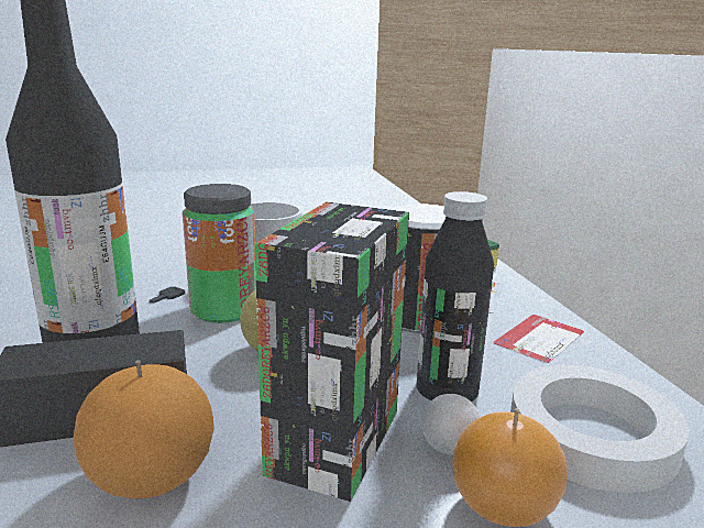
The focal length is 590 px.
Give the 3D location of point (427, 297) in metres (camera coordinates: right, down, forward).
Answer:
(0.056, 0.025, 0.434)

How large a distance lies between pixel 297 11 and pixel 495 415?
40.85 inches

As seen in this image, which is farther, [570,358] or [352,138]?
[352,138]

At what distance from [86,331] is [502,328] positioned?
1.228ft

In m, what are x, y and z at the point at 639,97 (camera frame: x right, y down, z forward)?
(0.439, -0.255, 0.894)

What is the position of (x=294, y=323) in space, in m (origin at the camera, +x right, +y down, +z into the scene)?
(-0.032, 0.033, 0.323)

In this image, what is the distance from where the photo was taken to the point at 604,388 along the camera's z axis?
1.453 feet

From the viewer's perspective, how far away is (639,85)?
892mm

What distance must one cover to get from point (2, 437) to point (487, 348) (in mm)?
387

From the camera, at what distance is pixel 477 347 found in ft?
1.435

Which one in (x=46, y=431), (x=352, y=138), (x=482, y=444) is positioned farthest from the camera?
(x=352, y=138)

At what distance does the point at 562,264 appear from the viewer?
1.114 meters

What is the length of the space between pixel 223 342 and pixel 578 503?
1.044 feet

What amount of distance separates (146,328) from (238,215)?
14.0 cm

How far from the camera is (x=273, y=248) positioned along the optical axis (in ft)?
1.023

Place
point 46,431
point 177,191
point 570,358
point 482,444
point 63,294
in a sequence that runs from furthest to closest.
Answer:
point 177,191 → point 570,358 → point 63,294 → point 46,431 → point 482,444

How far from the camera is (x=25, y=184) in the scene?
419mm

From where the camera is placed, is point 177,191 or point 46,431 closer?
point 46,431

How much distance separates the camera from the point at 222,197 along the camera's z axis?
0.527 metres

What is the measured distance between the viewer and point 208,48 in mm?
1154

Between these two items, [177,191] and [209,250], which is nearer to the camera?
[209,250]

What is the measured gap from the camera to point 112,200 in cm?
44.7

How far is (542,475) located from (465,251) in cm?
15.8
